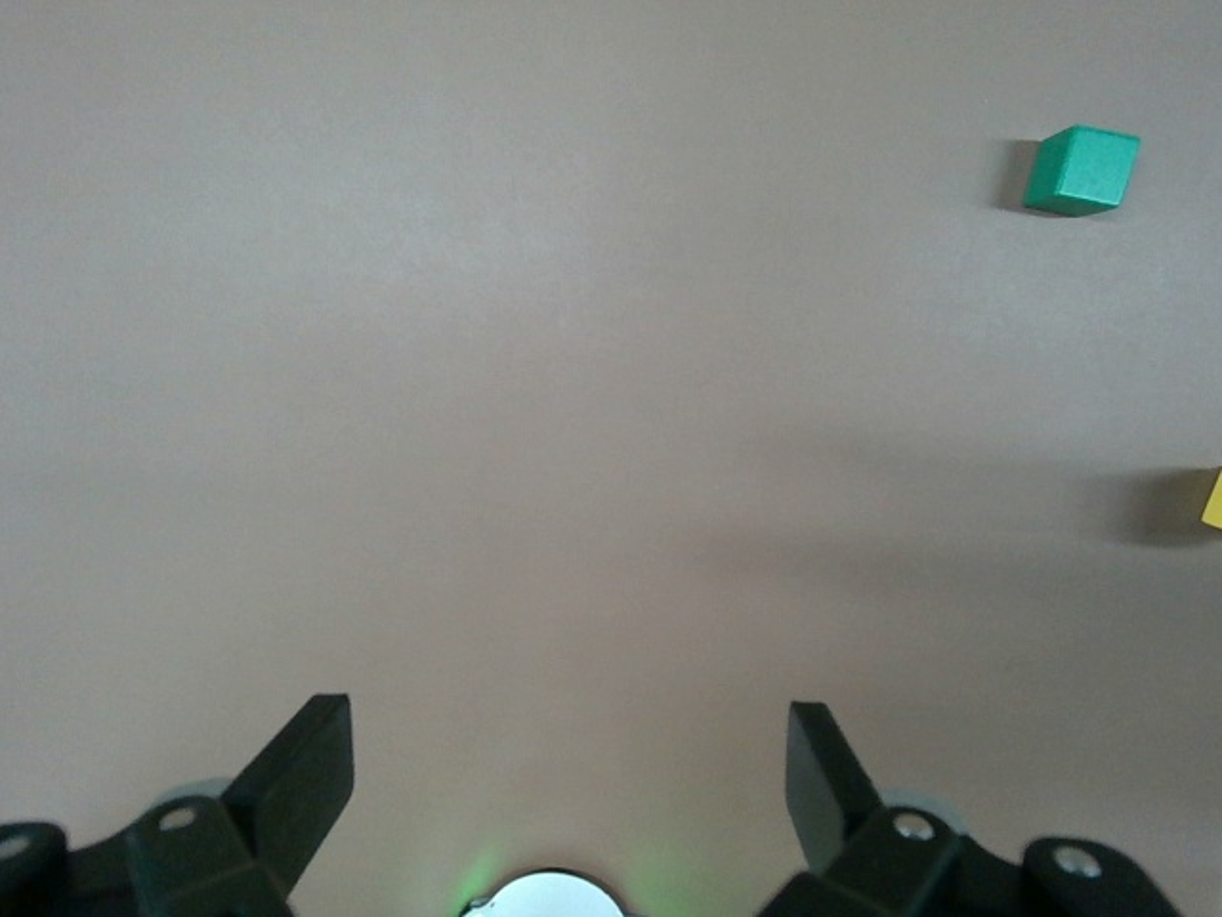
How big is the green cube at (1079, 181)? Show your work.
Physical size: about 6.2 cm
Opposite edges: (1072, 215), (1091, 127)
Size in the image = sqrt((1091 - 1072)^2 + (215 - 127)^2) = 90 px
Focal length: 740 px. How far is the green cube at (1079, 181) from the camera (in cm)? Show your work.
Distance = focal length * physical size / size in the image = 740 * 6.2 / 90 = 51.0 cm
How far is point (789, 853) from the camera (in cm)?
70.5
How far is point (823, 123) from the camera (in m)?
0.578
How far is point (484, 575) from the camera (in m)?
0.664
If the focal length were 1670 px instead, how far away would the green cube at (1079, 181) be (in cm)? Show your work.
Distance = focal length * physical size / size in the image = 1670 * 6.2 / 90 = 115.0 cm
